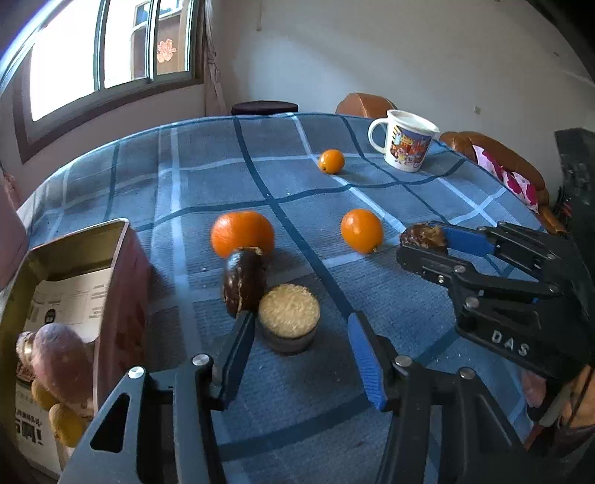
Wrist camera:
Quick one: depth of the surface at (225,279)? Use a full sentence.
The z-distance from the camera to the surface at (225,279) is 0.122 m.
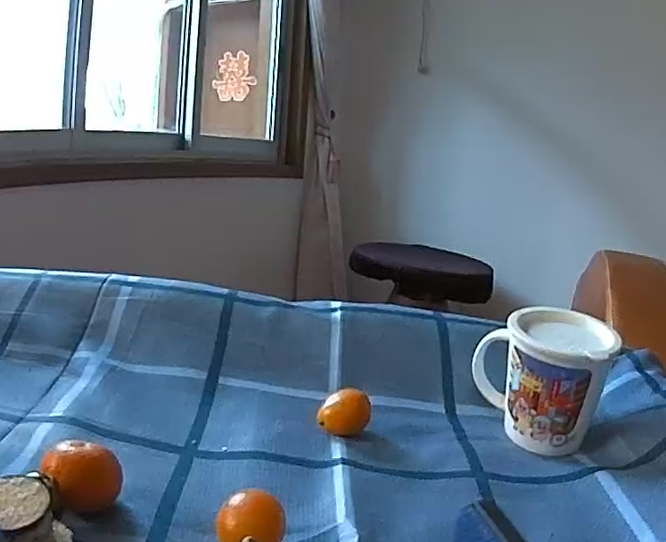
Quick one: depth of the surface at (135,135)? Use a full sentence.
The z-distance from the camera to the surface at (135,135) is 1.747 m.
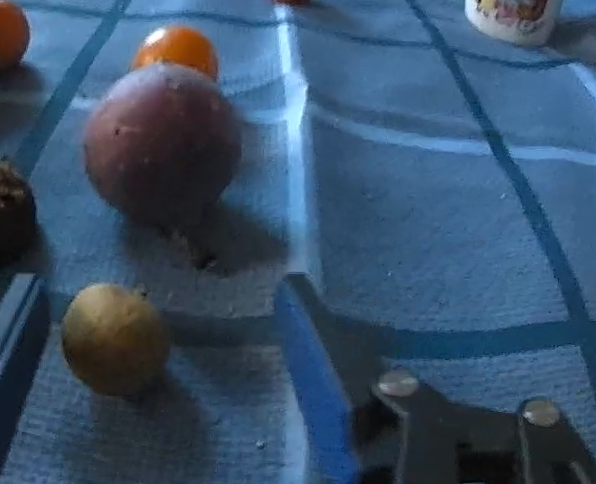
Quick one: depth of the surface at (412,85)? Use a full sentence.
The z-distance from the camera to the surface at (412,85) is 0.256 m.
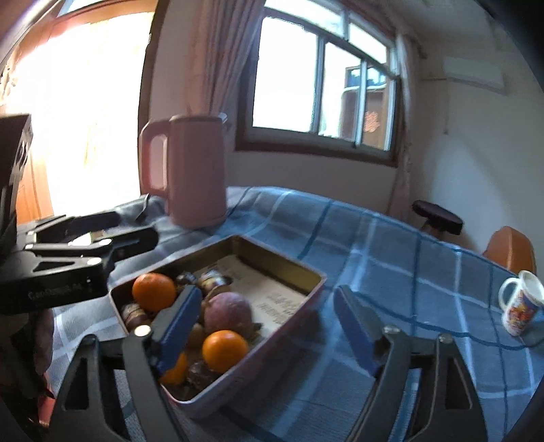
Quick one: depth of the surface at (322,141)? Use a full sentence.
The z-distance from the camera to the surface at (322,141) is 1.439 m.
